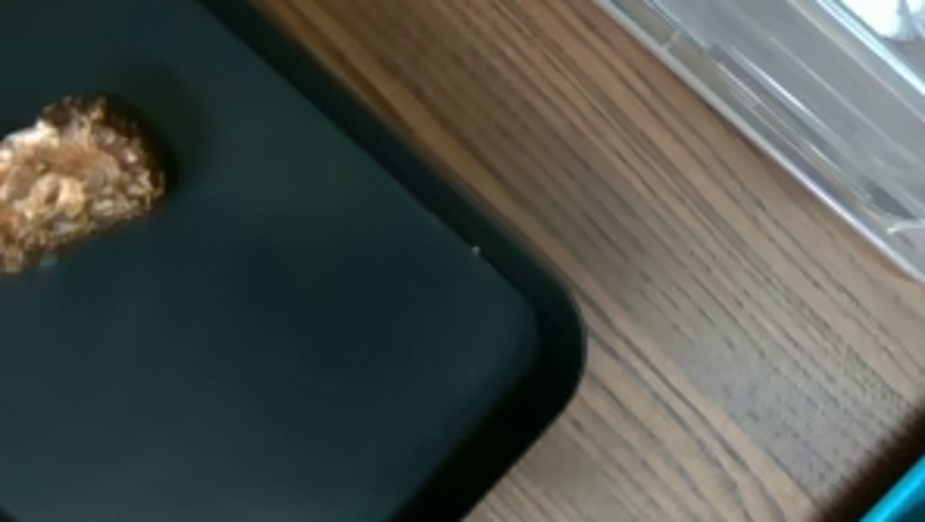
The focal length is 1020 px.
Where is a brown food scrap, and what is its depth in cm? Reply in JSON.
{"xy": [23, 195], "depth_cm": 27.2}
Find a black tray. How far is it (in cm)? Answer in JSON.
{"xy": [154, 442], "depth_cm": 29.6}
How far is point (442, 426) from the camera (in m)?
0.299
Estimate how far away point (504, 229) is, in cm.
29.8
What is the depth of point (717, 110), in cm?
30.0
